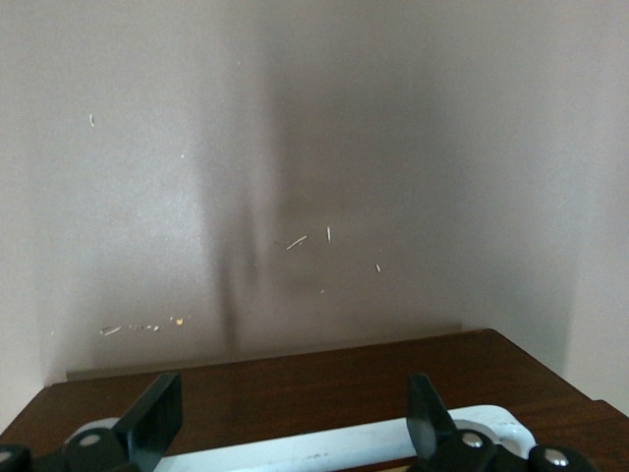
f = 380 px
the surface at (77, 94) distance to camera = 9 inches
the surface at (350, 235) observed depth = 11 inches
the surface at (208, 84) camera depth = 9 inches
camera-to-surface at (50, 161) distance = 9 inches
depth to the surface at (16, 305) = 10 inches
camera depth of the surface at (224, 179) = 10 inches
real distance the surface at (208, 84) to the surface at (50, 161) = 4 inches
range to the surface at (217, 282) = 11 inches
